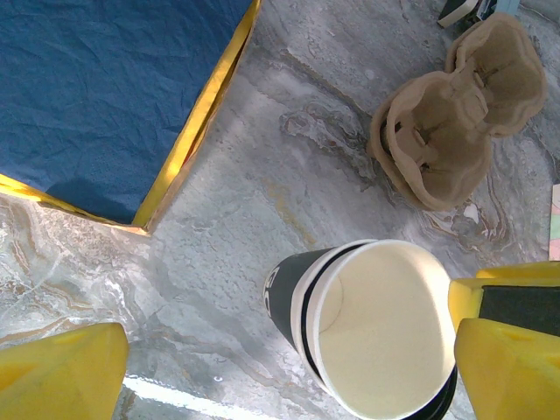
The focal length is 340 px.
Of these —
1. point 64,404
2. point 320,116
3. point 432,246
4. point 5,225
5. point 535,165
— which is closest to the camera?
point 64,404

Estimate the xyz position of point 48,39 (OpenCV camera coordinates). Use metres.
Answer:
(-0.137, -0.099, 0.198)

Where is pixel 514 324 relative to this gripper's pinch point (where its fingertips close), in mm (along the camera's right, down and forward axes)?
(88, 9, 39)

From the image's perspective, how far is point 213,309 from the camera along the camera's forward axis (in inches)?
10.48

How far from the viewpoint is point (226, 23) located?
0.234 metres

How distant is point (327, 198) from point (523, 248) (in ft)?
0.811

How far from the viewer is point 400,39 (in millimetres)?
349

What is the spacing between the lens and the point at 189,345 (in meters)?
0.259

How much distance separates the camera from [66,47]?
200 mm

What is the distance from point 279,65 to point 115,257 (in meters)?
0.208

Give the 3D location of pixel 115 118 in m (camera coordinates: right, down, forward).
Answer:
(-0.103, -0.056, 0.208)

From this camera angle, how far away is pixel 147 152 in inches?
8.32

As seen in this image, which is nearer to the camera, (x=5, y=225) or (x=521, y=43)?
(x=5, y=225)

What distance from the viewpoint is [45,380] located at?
6.4cm

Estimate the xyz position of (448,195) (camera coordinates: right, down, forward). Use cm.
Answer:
(13.8, -1.3, 28.8)

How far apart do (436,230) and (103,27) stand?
324 millimetres

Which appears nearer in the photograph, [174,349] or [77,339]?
[77,339]

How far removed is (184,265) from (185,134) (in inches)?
3.97

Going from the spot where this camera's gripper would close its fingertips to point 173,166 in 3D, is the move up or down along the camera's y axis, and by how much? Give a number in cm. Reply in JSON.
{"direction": "up", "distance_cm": 6.3}

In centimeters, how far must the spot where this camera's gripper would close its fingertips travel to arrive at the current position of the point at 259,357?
20.1

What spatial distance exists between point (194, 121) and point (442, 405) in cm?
30.4

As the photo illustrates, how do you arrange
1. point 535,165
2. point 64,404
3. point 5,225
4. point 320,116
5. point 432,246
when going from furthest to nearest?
point 535,165
point 432,246
point 320,116
point 5,225
point 64,404

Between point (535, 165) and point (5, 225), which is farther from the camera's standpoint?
point (535, 165)

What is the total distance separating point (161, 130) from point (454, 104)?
24.4 cm

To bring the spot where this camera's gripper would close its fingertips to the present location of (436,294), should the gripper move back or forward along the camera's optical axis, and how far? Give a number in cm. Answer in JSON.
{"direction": "forward", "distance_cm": 9.9}

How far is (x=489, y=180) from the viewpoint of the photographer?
37.3 cm

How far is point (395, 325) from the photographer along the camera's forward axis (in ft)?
0.679
